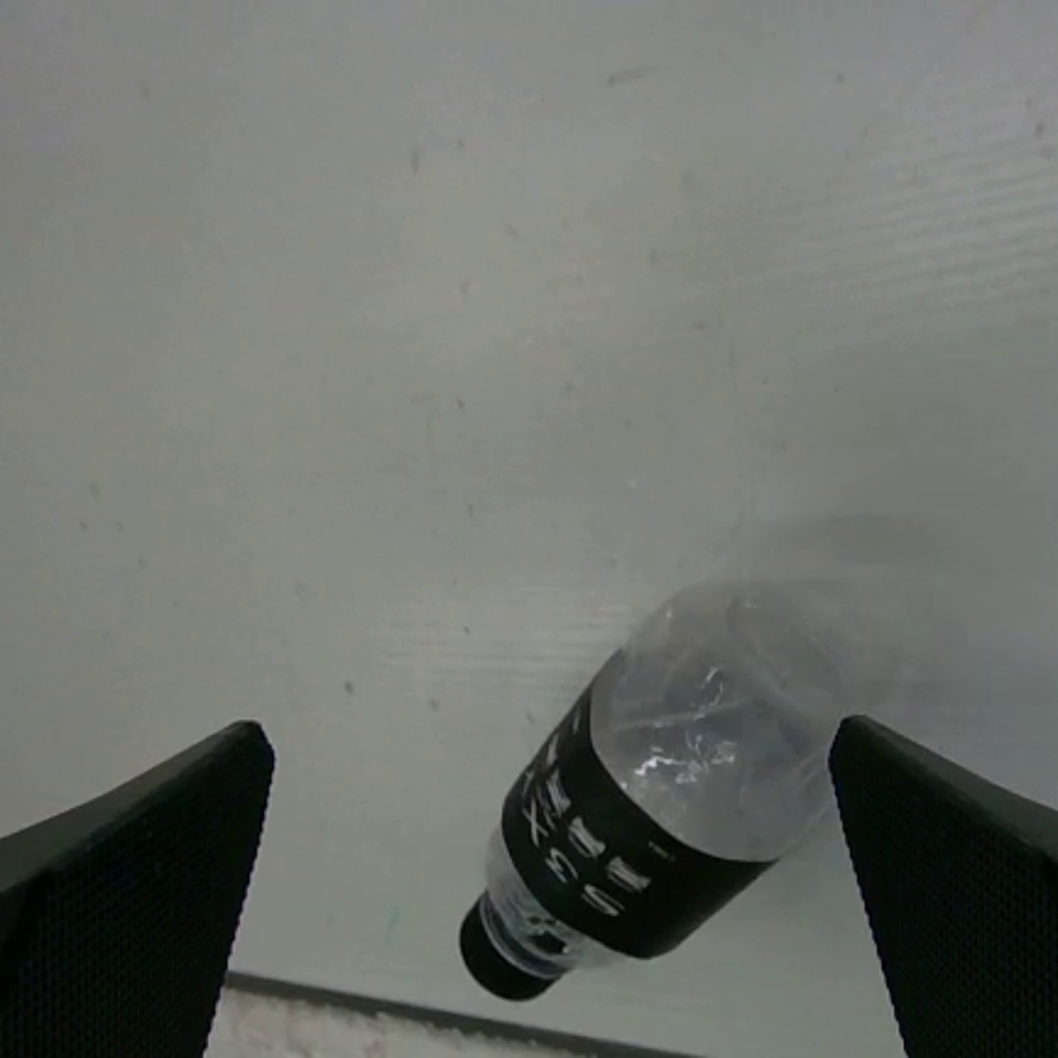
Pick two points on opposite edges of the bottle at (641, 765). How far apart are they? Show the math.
Actual size ≈ 5.4 cm
Edge pixels: (579, 703), (754, 877)
Apparent size = sqrt((754 - 579)^2 + (877 - 703)^2) = 247 px
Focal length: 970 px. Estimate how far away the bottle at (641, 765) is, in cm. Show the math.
Depth = focal length * actual size / apparent size = 970 * 5.4 / 247 = 21.2 cm
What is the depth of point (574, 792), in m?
0.21
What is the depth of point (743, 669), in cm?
21.4
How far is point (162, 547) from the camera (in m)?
0.33
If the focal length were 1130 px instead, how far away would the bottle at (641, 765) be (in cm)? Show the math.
Depth = focal length * actual size / apparent size = 1130 * 5.4 / 247 = 24.7 cm
